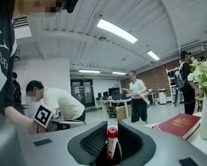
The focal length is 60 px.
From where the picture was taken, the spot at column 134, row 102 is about 4.7 ft away.
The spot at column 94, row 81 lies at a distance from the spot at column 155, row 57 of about 13.8 ft.
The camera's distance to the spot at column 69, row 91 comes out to 8.0 ft.
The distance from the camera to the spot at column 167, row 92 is 9.1 ft.
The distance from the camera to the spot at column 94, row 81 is 16.5 ft.
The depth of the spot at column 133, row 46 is 7.9 ft.
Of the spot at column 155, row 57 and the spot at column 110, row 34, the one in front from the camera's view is the spot at column 110, row 34.
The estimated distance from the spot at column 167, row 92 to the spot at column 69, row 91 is 17.0 ft.
